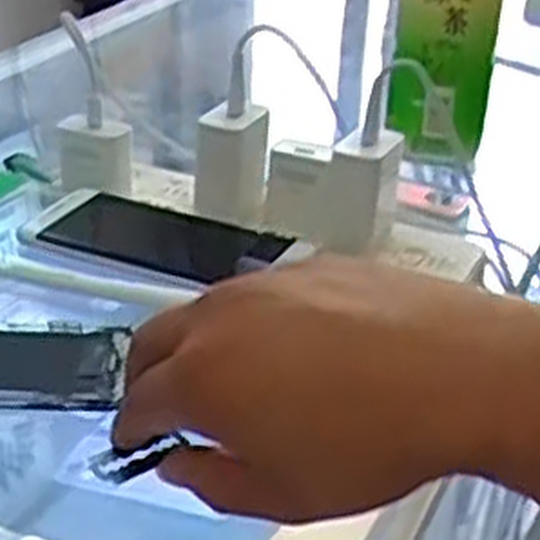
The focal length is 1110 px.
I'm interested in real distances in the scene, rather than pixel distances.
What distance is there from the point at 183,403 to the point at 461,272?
280 mm

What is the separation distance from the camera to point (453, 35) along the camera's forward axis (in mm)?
768

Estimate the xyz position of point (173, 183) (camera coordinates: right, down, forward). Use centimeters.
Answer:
(-6.1, -5.4, 70.8)

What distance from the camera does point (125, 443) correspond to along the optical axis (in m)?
0.422

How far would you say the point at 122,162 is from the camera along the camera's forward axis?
2.196 ft

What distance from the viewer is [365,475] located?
13.81 inches

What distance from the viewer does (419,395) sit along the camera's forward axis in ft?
1.081

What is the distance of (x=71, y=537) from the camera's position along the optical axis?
790mm

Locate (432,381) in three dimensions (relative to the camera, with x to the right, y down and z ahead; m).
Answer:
(0.048, 0.033, 0.326)

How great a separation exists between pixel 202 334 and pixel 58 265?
0.222 metres

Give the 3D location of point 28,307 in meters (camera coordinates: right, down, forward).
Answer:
(-0.124, 0.019, 0.568)

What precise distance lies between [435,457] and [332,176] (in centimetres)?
29.2

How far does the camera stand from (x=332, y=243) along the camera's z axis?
2.040ft

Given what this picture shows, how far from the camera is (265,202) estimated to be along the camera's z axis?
648 mm

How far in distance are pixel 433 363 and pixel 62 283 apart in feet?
0.912

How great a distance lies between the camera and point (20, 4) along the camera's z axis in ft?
7.516
